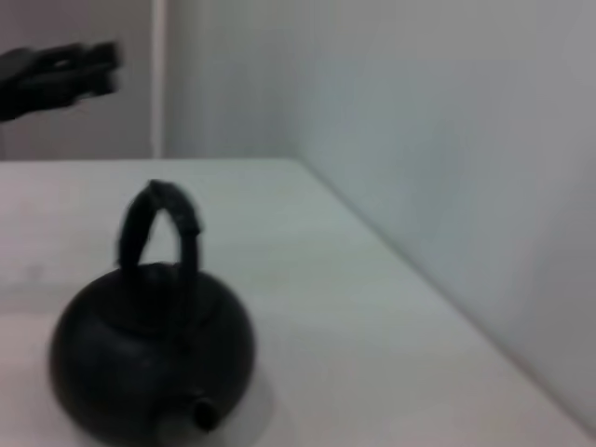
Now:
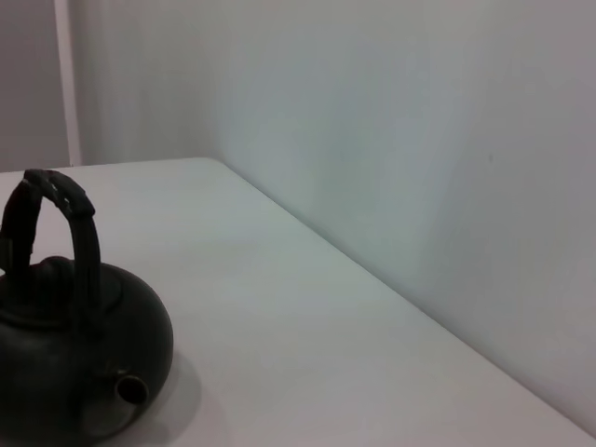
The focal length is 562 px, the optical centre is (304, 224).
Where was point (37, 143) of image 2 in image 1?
[125, 112]
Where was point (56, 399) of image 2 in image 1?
[142, 406]
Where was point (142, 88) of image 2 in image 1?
[235, 75]
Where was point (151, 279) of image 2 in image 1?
[230, 281]
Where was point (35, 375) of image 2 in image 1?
[127, 379]
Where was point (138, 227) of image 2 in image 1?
[220, 223]
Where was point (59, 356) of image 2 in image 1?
[151, 364]
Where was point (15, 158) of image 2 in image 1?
[102, 124]
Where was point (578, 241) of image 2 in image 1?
out of view
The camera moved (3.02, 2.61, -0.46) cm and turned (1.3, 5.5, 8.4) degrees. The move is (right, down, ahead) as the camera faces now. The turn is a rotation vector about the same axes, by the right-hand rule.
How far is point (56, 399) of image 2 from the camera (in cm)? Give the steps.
Match in image 1: (142, 406)
Lens distortion: small
Corrected for the turn = (142, 406) rotated by (-1.3, -5.5, -8.4) degrees = (111, 453)
Parallax in x = 111 − 56 = 55 px
Pixels from centre = 111 − 304 = -193 px
Depth = (focal length × move right − pixels from centre × move ahead) / parallax = (562 × 3.02 − (-193) × (-0.46)) / 55 = (1697.24 − 88.78) / 55 = 1608.46 / 55 = 29.2 cm
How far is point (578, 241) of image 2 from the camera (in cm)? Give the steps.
Match in image 1: out of view, so can't triangulate
Depth by eye ≈ 36.8 cm
